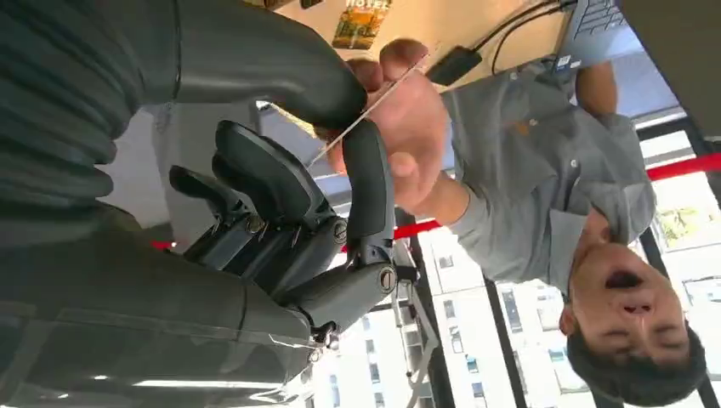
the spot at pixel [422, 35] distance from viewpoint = 482 mm
